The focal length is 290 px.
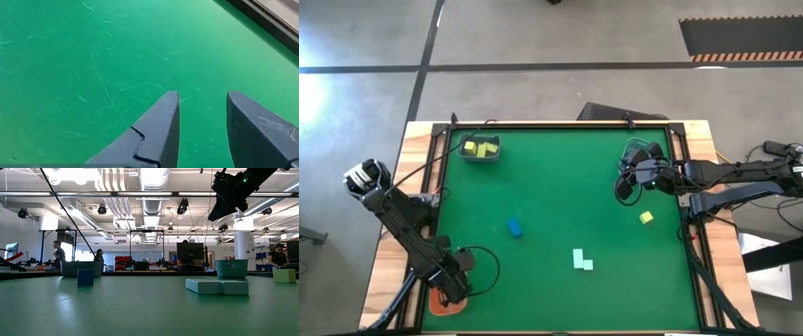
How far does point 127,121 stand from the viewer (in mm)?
310

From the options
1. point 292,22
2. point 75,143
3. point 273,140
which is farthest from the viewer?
point 292,22

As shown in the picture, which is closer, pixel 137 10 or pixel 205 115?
pixel 205 115

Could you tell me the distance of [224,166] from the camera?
0.958 feet

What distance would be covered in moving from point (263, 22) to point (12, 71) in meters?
0.321

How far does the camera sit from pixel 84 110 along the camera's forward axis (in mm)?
313

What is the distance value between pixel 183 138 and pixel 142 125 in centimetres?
23.5

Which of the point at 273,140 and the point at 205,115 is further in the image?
the point at 205,115

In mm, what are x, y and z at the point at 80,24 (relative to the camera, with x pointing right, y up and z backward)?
(-87, 77, -368)

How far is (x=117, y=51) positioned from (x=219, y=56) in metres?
0.128

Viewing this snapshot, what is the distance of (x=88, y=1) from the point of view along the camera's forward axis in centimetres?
38.8

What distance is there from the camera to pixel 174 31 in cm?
37.3

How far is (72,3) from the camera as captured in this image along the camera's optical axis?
0.383 m

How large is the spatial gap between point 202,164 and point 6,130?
0.645 ft

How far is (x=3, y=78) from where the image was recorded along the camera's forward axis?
32.5 cm

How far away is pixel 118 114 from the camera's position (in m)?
0.314

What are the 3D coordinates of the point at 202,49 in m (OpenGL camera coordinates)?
(0.069, 0.045, -0.361)

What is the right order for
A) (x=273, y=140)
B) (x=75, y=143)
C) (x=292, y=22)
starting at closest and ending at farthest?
(x=273, y=140)
(x=75, y=143)
(x=292, y=22)

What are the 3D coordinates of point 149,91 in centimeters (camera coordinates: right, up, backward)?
(0.1, -0.8, -32.9)

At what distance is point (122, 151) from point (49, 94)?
27.4 cm

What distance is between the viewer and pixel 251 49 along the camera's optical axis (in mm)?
366

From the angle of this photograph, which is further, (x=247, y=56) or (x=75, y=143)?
(x=247, y=56)

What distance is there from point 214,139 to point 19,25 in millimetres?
267
